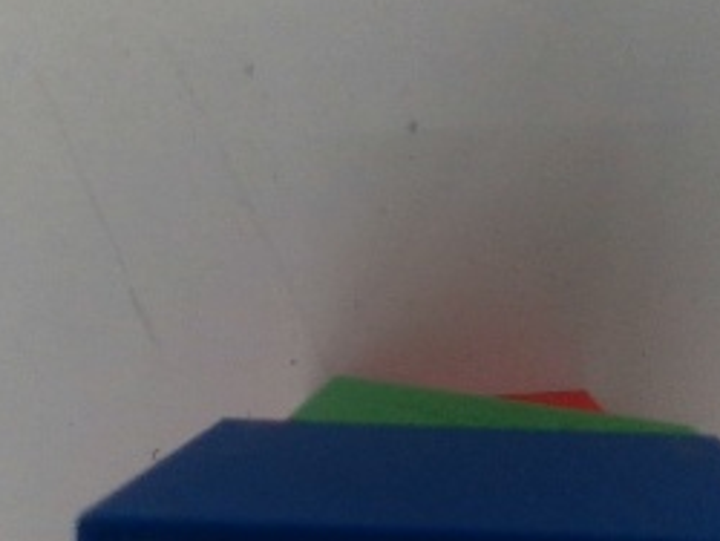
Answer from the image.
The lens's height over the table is 0.234 m.
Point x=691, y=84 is 0.000 m above the table.
